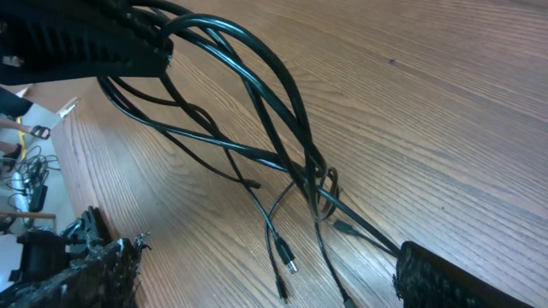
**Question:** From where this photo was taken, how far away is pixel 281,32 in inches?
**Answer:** Pixel 281,32 is at a depth of 23.0 inches.

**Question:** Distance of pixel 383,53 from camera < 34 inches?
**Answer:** Yes.

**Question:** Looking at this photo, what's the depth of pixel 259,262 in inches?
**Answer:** From the viewpoint of this photo, pixel 259,262 is 15.8 inches away.

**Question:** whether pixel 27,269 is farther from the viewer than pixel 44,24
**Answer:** Yes.

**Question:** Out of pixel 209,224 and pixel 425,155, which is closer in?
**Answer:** Between pixel 425,155 and pixel 209,224, the nearer to the camera turns out to be pixel 425,155.

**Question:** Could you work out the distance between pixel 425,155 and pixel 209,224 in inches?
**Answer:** The estimated distance from pixel 209,224 to pixel 425,155 is 13.5 inches.

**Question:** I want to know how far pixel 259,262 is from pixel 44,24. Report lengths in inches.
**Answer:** The Euclidean distance from pixel 259,262 to pixel 44,24 measures 14.4 inches.

